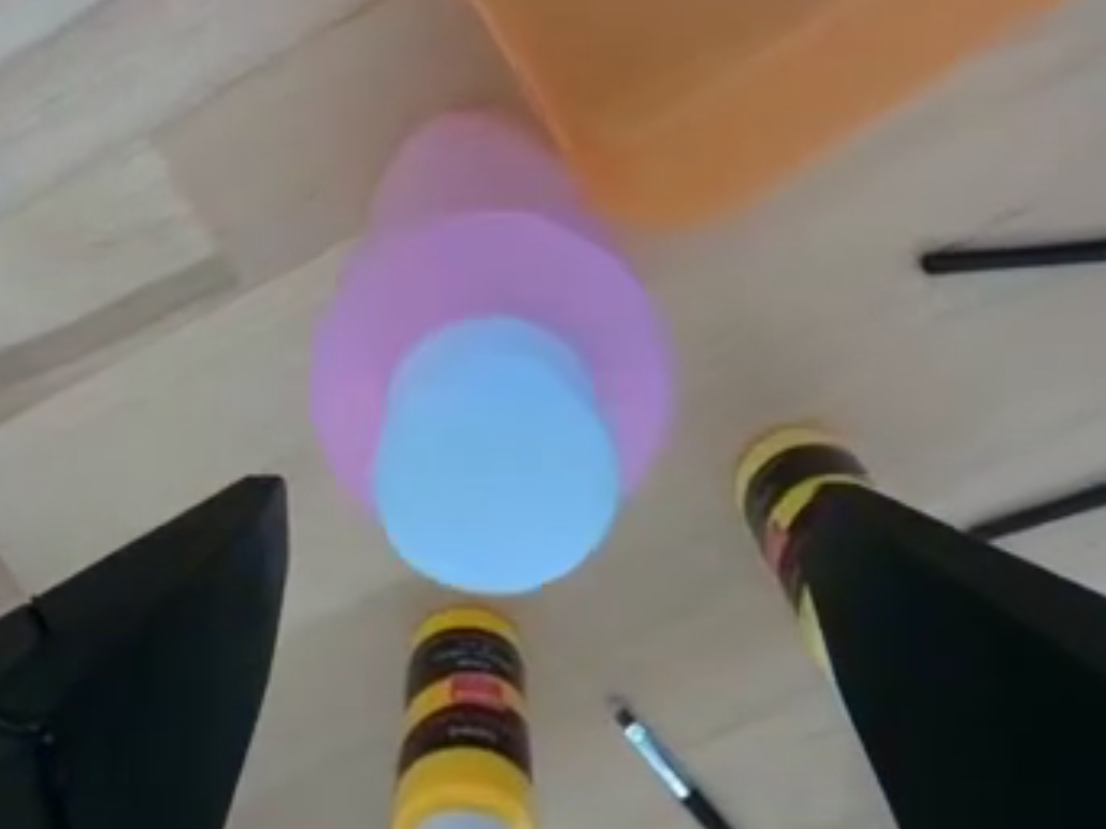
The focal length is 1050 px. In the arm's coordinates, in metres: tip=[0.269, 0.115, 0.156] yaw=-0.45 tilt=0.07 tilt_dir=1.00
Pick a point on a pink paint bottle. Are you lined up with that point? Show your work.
Pink paint bottle: pixel (485, 366)
Going straight down, the gripper lands at: (540, 503)
Error right in the image ≈ -0.006 m
Error up in the image ≈ 0.016 m
Image right, in the arm's axes = (cos(yaw), sin(yaw)) = (cos(-0.45), sin(-0.45)) = (0.900, -0.435)
Image up, in the arm's axes = (-sin(yaw), cos(yaw)) = (0.435, 0.900)
Move = error right · image right + error up · image up = -0.006 · (0.900, -0.435) + 0.016 · (0.435, 0.900) = (0.002, 0.017) m
New position = tip + move = (0.269, 0.115) + (0.002, 0.017) = (0.271, 0.132) m
Length of the move = √(0.002² + 0.017²) = 0.017 m
Lined up (within 0.02 m)? 0.017 < 0.02, so yes
